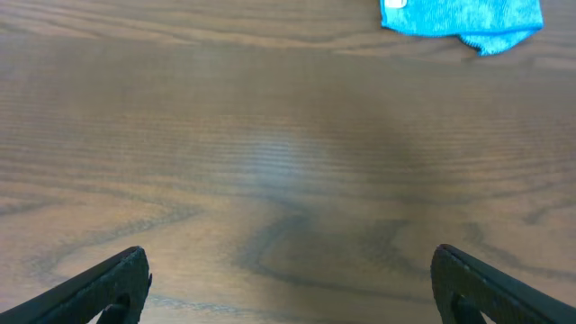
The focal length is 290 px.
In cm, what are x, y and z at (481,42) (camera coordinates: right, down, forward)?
(21.7, -13.0, 31.9)

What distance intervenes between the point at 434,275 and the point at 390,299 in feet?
0.404

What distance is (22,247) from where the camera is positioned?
20.1 centimetres

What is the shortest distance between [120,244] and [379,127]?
0.230 metres

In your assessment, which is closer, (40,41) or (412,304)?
(412,304)

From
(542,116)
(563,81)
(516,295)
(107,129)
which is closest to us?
(516,295)

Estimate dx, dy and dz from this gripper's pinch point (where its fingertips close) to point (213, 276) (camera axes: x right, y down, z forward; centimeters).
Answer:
(-4.9, 4.5, 10.5)

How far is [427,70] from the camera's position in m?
0.304

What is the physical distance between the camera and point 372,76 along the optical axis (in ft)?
0.968

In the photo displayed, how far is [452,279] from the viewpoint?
81 mm

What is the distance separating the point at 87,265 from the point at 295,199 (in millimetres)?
152

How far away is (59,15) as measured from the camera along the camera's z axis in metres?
0.312

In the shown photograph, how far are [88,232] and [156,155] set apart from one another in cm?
7.4

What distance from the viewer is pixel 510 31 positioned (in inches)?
12.82

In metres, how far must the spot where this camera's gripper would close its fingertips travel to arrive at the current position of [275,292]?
0.116

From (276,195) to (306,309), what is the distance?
0.271ft

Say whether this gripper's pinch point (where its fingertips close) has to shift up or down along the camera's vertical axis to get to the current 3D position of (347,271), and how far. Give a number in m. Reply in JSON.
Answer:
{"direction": "down", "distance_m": 0.043}

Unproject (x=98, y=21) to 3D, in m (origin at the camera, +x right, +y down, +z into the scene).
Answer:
(-0.202, -0.151, 0.312)

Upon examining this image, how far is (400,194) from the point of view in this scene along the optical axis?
23.6 centimetres

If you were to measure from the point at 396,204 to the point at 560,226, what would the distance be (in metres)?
0.131

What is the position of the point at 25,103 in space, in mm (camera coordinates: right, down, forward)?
(-231, -51, 257)

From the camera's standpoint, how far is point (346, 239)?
0.216 m

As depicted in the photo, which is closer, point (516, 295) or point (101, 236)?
point (516, 295)

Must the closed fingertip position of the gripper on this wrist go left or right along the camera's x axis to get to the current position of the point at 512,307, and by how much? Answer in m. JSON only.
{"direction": "right", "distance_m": 0.048}

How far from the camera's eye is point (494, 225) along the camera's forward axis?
228 mm

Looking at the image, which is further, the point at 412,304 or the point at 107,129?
the point at 107,129

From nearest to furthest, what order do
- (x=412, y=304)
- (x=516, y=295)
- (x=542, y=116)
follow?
1. (x=516, y=295)
2. (x=412, y=304)
3. (x=542, y=116)
